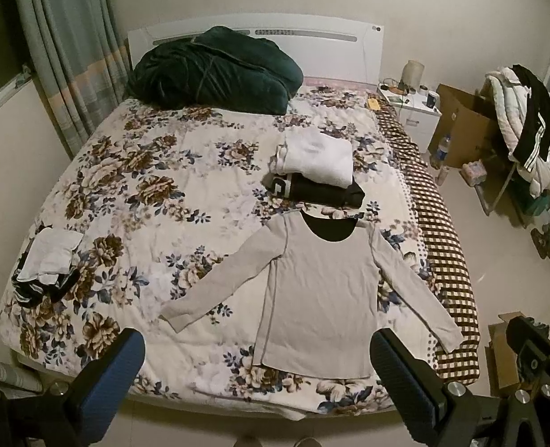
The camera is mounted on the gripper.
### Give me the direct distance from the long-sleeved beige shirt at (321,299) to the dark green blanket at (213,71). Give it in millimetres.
approx 1105 mm

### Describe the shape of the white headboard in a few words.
Wide, low rectangle

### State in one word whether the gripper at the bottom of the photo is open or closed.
Open

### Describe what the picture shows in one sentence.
A long-sleeved beige shirt lies spread out on a bed with floral bedding, alongside stacks of folded clothes and a bundled dark green blanket, with black robot gripper parts visible at the bottom.

